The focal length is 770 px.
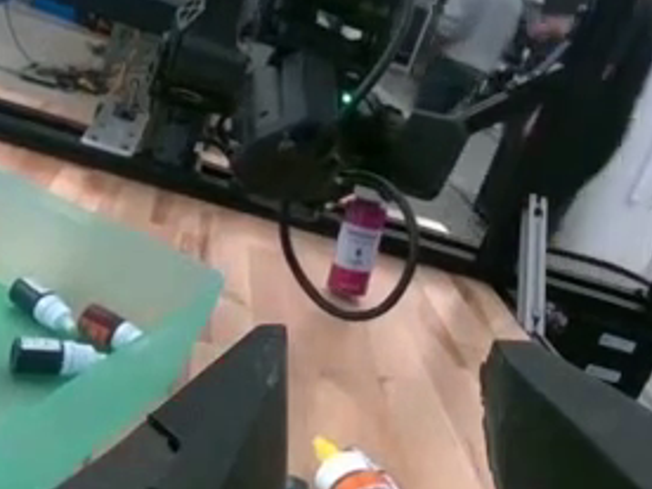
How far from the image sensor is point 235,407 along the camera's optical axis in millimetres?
78

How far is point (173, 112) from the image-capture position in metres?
0.701

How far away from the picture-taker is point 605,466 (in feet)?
0.235

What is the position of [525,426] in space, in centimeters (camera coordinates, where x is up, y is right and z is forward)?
(-2.1, 2.3, 9.0)

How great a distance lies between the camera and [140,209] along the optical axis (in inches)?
24.03

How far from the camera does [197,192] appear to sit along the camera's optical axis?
686 mm

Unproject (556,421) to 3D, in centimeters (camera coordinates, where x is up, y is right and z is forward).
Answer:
(-1.9, 2.5, 8.2)

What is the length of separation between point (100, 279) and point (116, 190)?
0.214 metres

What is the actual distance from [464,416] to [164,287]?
0.645 feet

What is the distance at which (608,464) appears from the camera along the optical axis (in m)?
0.071

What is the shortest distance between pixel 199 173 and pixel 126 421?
1.272 feet

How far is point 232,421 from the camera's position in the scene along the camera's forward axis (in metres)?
0.075

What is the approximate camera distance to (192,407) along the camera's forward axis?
0.078m

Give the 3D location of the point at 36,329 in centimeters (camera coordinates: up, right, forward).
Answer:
(-4.5, -15.5, 41.0)

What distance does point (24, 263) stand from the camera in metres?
0.440
